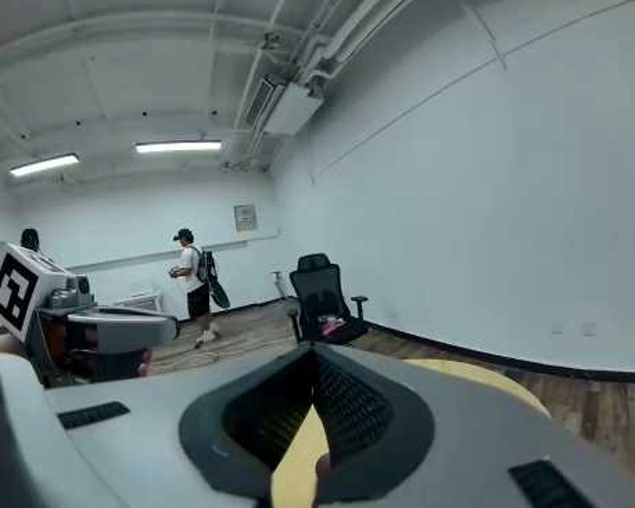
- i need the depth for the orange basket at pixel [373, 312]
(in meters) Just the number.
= Not found.
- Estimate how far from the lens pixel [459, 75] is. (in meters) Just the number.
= 1.10
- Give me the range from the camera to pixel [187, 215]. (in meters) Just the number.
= 3.71
